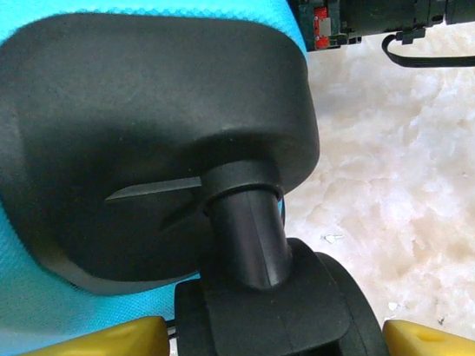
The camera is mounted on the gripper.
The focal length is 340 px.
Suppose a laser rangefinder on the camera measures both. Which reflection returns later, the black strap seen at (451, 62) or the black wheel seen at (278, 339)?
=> The black strap.
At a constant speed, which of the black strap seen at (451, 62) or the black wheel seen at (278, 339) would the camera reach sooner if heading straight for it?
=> The black wheel.
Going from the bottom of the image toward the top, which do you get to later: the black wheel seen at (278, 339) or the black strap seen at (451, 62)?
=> The black strap.
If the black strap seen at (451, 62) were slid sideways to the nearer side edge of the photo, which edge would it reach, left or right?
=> Right.
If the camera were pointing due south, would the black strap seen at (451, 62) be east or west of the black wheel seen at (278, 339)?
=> West.
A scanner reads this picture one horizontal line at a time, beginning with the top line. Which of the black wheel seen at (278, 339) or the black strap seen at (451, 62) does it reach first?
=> The black strap.
